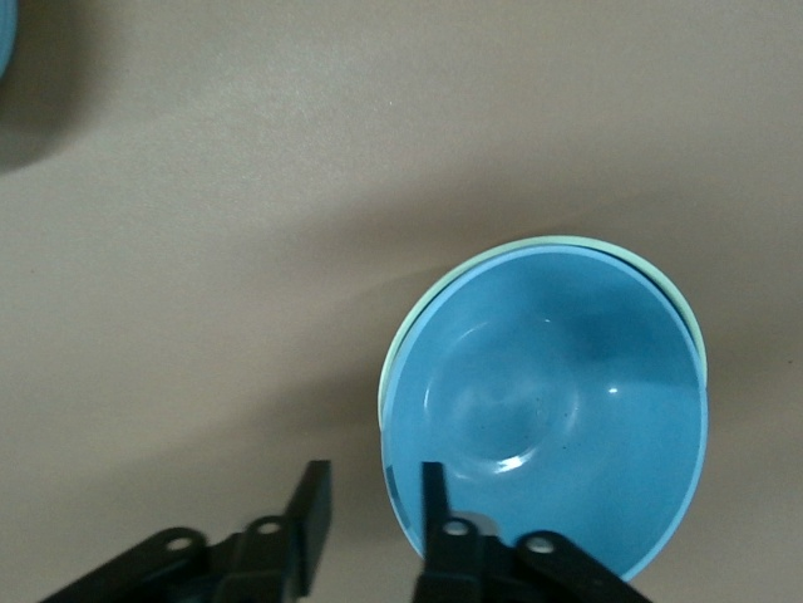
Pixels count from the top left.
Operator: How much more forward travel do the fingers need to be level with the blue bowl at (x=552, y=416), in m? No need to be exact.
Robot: 0.08 meters
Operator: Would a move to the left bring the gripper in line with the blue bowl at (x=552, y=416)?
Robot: no
